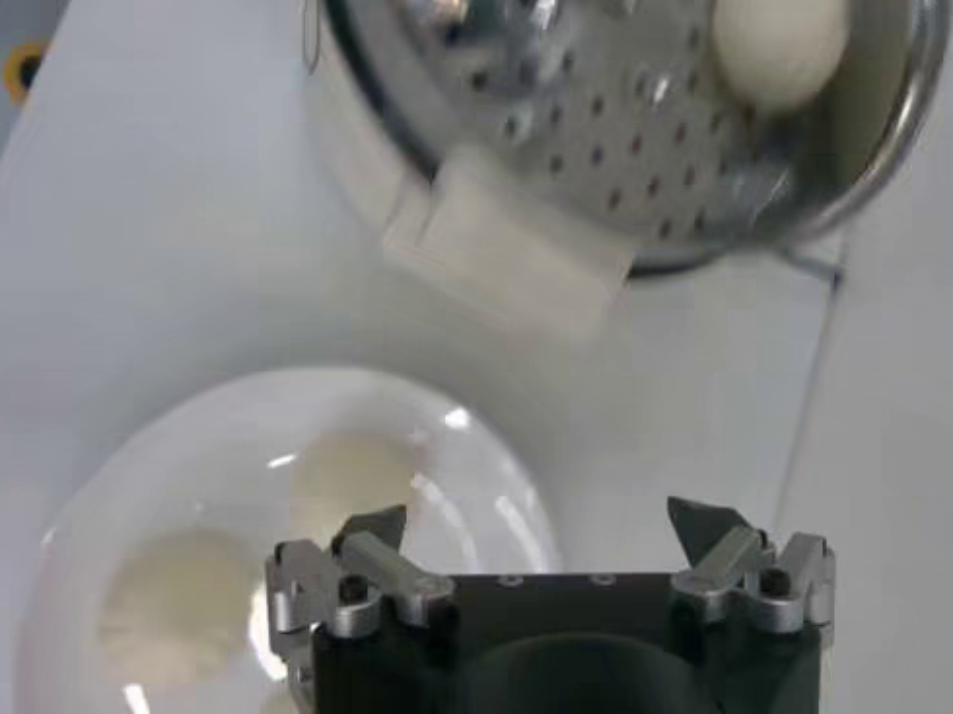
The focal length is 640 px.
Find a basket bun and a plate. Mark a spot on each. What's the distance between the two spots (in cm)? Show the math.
Basket bun: at (780, 43), depth ≈ 31.2 cm
Plate: at (471, 467), depth ≈ 42.1 cm
Gap in the image plane ≈ 27.5 cm
Depth gap = 42.1 - 31.2 = 10.9 cm
Total distance = sqrt(gap in the image plane^2 + depth gap^2) = sqrt(27.5^2 + 10.9^2) = 29.6 cm
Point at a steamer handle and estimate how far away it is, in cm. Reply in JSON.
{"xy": [508, 251], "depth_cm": 24.0}
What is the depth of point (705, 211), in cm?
33.4
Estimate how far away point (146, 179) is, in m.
0.37
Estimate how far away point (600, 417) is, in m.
0.48
